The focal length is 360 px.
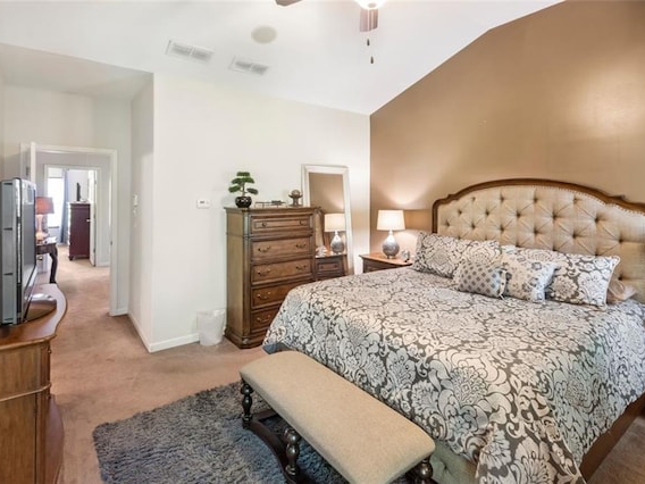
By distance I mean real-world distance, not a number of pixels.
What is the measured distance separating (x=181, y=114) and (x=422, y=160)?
2.67 m

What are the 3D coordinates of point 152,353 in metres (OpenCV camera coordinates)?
(-1.61, 1.06, 3.37)

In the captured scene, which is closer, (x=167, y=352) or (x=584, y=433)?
(x=584, y=433)

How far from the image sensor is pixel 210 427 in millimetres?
2248

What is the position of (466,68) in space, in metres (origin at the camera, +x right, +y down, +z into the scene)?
(1.48, -1.79, 3.75)

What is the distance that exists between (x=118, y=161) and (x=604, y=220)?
16.2 feet

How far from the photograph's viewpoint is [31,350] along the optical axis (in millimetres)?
1524

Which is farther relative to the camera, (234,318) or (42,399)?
(234,318)

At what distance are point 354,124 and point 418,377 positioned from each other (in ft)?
12.6

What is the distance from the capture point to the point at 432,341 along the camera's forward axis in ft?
5.76

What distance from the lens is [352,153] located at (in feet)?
15.8

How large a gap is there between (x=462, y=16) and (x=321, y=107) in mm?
1779

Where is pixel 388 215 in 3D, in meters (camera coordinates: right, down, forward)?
(0.78, -0.31, 4.27)

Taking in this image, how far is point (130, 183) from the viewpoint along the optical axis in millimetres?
4338

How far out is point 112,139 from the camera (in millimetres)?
4249

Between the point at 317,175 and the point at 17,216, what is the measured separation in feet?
10.6

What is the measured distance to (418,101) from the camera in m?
4.26

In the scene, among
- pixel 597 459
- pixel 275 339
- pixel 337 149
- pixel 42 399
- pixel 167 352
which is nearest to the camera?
pixel 42 399

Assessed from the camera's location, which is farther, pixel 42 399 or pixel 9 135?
pixel 9 135

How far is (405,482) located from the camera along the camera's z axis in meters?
1.85

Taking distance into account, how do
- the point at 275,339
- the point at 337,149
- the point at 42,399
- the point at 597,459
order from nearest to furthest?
the point at 42,399
the point at 597,459
the point at 275,339
the point at 337,149

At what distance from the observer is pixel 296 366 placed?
81.0 inches

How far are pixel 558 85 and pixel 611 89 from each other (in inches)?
15.2
